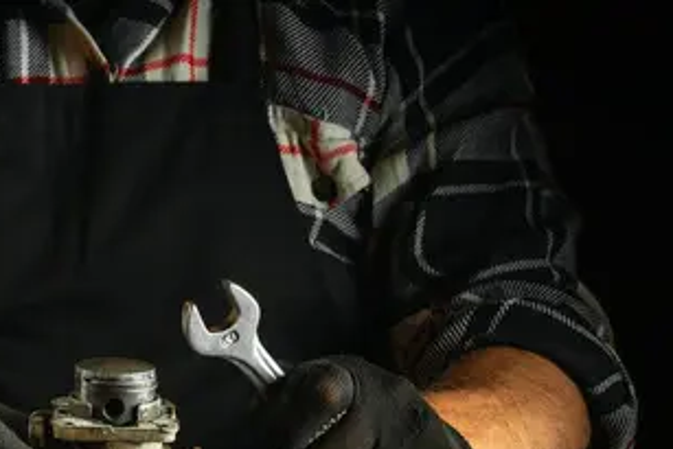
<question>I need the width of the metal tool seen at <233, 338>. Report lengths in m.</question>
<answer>0.04 meters.</answer>
